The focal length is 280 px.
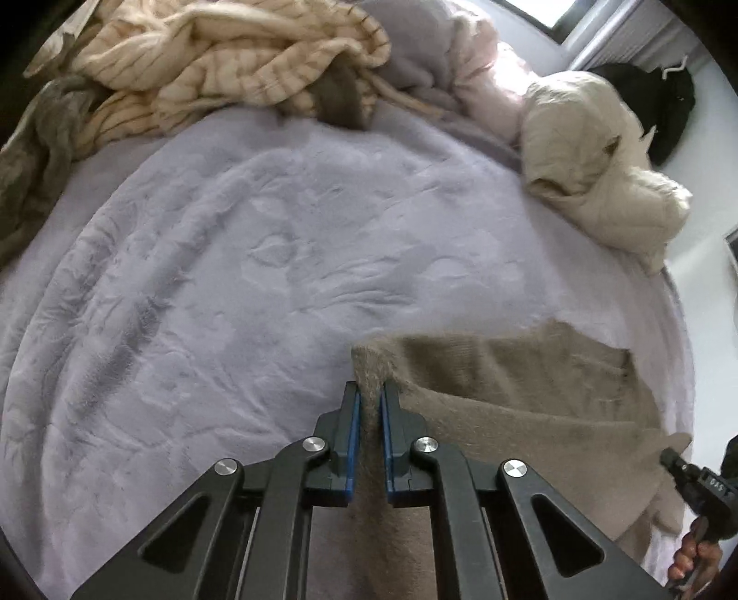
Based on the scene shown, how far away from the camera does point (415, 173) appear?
0.703 ft

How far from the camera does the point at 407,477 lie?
71mm

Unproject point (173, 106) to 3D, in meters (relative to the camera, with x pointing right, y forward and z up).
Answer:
(-0.170, 0.151, 0.178)

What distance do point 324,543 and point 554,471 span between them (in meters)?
0.16

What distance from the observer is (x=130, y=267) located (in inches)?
4.59

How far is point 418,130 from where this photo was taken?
0.24 metres

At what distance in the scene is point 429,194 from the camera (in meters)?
0.21

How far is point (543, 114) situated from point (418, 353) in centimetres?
28.7

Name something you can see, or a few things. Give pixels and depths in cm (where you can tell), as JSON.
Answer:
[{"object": "black garment", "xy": [656, 106]}, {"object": "lilac fleece bedspread", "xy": [230, 258], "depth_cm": 14.5}, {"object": "beige quilted jacket", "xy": [595, 161]}, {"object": "dark olive cloth", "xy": [42, 153]}, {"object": "taupe knit sweater", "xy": [498, 374], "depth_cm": 16.7}]

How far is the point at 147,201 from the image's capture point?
12.8 cm

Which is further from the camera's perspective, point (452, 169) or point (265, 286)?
point (452, 169)

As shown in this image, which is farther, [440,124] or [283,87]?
[440,124]

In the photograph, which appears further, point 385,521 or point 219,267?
point 219,267

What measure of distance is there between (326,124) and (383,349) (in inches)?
8.01

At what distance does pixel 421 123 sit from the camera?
245mm

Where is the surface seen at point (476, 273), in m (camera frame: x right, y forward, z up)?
(0.077, 0.195, 0.029)

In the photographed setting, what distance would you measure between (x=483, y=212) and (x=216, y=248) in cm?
20.7

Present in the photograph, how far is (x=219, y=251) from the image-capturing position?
0.14m
